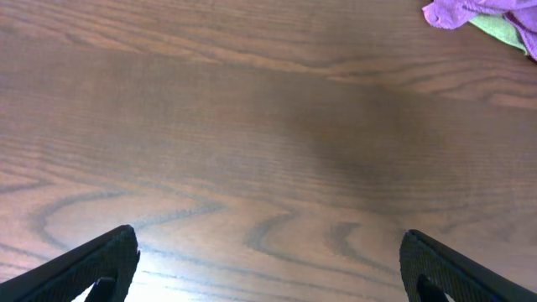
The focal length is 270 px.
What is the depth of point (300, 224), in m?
0.31
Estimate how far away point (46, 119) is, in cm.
32.0
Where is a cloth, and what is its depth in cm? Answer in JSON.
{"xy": [491, 23], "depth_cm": 38.9}
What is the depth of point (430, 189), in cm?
32.8
